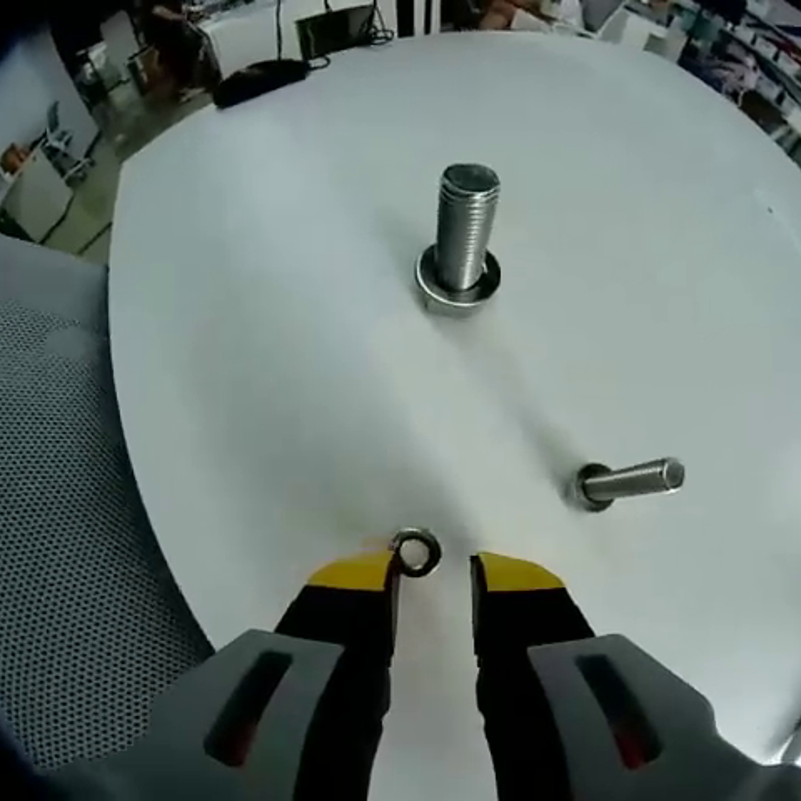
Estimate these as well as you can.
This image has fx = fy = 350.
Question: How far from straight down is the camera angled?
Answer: 17°

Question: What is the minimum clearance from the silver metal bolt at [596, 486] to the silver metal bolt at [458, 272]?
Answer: 7.9 cm

